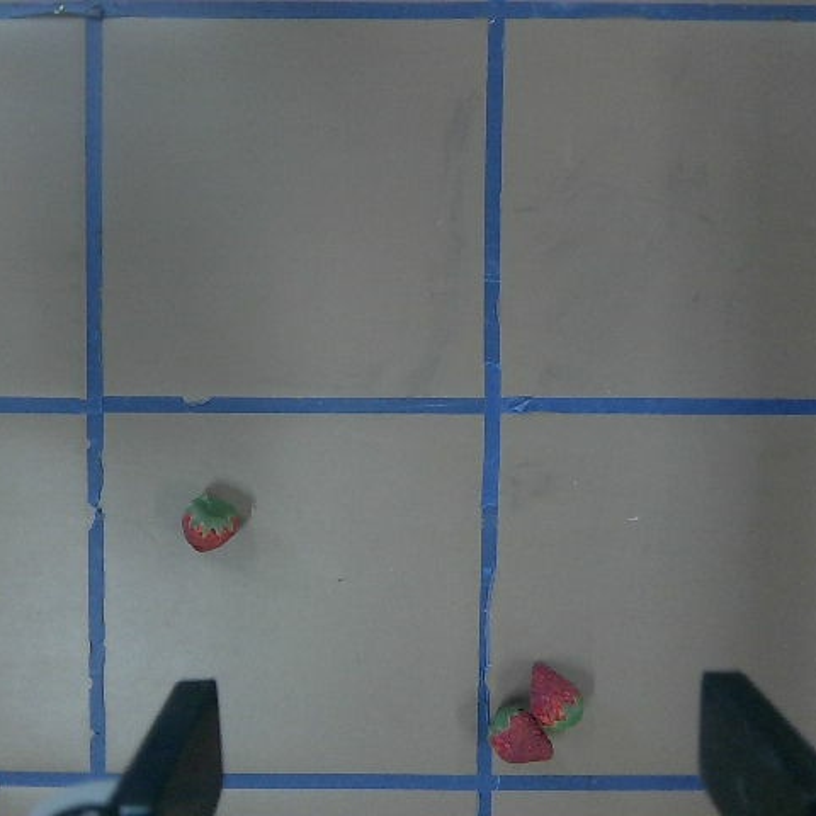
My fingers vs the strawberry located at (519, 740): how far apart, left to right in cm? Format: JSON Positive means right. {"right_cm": 5.9}
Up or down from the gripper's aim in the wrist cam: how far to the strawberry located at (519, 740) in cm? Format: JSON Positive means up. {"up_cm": -17.0}
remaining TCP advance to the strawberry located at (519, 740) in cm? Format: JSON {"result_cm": 29.4}
